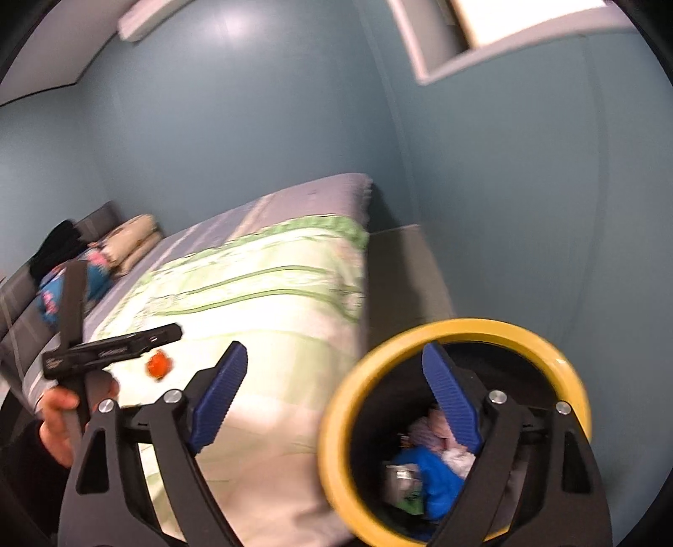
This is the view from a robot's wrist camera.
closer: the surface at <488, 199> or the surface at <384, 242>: the surface at <488, 199>
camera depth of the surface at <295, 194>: 1.38 m
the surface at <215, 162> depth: 1.55 m
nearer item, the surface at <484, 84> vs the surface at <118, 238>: the surface at <484, 84>
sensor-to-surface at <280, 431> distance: 0.26 m
